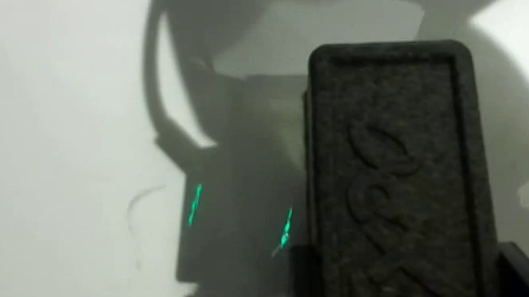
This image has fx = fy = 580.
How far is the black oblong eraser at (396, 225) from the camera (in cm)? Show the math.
Physical span ~ 4.8 cm
Opposite edges: (310, 235), (493, 214)
Apparent span = sqrt((493 - 310)**2 + (235 - 214)**2) = 184 px
Distance = focal length * physical span / apparent span = 580 * 4.8 / 184 = 15.1 cm
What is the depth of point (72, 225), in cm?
20.4
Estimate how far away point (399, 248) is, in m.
0.150
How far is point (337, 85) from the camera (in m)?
0.165
